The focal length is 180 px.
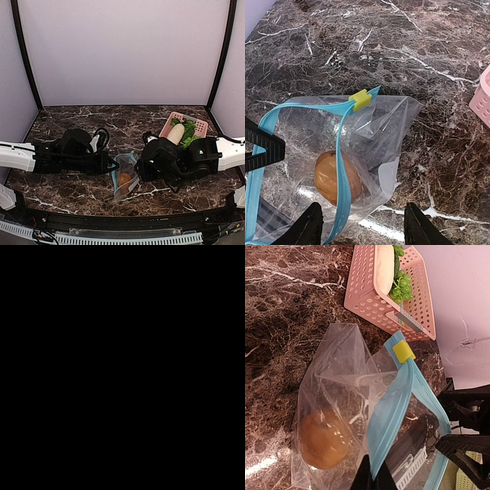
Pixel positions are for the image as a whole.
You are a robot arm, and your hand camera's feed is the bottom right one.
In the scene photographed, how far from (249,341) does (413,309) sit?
0.380 m

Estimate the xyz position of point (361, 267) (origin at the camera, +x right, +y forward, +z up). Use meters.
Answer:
(-0.012, 0.287, 0.183)

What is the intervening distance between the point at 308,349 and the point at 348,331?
7.7 centimetres

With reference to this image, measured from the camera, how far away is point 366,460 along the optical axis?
0.081m

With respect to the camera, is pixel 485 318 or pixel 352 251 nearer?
pixel 352 251

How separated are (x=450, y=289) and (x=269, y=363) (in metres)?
0.653

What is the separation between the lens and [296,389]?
0.214 meters

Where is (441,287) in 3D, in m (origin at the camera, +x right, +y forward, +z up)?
(0.291, 0.596, 0.316)

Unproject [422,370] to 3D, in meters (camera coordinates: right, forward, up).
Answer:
(0.153, 0.472, -0.008)

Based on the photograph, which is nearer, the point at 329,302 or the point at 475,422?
the point at 475,422

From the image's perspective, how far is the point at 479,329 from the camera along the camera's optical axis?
54.7 cm

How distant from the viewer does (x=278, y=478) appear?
0.169 m

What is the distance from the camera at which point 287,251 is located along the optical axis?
0.224 meters

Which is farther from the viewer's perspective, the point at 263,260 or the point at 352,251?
the point at 352,251

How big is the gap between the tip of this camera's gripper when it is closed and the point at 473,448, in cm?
7.7

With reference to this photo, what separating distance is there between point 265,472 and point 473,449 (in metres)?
0.219

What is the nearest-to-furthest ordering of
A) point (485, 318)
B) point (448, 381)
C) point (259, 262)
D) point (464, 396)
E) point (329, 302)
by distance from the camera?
point (464, 396) < point (259, 262) < point (329, 302) < point (485, 318) < point (448, 381)

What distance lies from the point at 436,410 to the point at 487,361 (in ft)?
1.962

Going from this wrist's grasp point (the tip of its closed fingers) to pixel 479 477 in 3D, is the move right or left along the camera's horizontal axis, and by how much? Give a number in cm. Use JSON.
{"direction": "right", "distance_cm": 9.6}

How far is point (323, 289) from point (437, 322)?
52.0 centimetres

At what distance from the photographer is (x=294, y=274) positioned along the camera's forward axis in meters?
0.232

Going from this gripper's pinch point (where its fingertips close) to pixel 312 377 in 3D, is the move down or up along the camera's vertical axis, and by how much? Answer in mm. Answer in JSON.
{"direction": "up", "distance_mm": 40}

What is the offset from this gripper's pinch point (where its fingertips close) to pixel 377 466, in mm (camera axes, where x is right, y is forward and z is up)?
(1, -19, 8)

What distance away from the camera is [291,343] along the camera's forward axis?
219 mm

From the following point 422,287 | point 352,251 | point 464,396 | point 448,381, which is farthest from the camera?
point 448,381

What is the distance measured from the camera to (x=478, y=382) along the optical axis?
603 mm

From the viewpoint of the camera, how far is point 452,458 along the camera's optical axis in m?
0.119
